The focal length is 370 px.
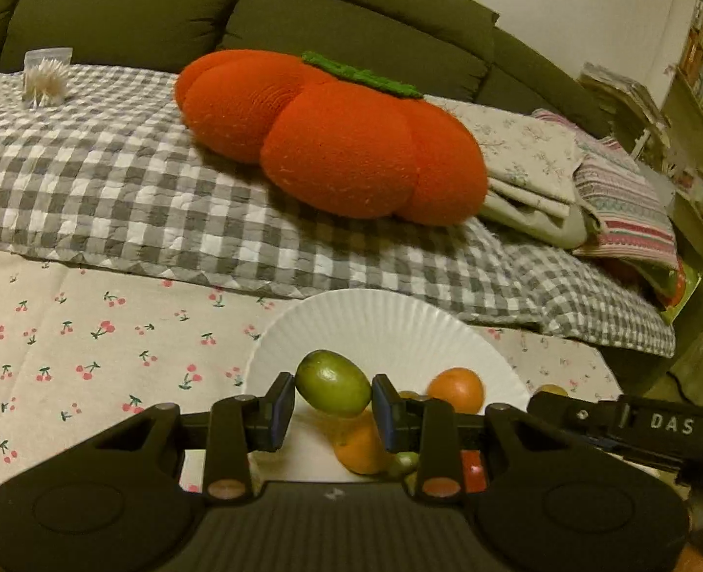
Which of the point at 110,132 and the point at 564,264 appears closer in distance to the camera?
the point at 110,132

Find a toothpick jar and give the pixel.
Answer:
(47, 78)

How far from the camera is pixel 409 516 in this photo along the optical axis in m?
0.05

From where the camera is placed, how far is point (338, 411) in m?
0.15

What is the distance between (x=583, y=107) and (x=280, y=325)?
44.01 inches

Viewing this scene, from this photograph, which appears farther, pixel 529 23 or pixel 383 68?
pixel 529 23

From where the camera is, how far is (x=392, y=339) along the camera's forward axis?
0.891ft

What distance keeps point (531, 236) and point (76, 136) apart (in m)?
0.64

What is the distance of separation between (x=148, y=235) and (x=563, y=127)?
0.69 meters

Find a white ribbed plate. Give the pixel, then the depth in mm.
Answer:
[363,320], 266 mm

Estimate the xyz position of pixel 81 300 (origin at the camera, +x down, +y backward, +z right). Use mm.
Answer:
(9, -212, -196)

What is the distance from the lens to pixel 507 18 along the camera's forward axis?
817 mm

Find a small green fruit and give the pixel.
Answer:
[401, 463]

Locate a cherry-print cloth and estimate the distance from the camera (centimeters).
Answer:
(45, 338), 17.8 centimeters

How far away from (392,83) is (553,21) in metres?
1.02

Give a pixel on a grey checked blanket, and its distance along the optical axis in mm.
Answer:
[118,182], 243 mm

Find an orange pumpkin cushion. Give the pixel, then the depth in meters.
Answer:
[338, 138], 0.259 meters

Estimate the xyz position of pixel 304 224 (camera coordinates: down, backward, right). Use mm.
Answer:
(-53, -309, -40)

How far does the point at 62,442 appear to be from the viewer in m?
0.14

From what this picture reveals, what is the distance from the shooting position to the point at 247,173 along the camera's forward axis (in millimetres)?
311

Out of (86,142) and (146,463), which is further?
(86,142)

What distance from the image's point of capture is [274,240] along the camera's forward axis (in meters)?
0.29

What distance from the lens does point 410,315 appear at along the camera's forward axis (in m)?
0.28
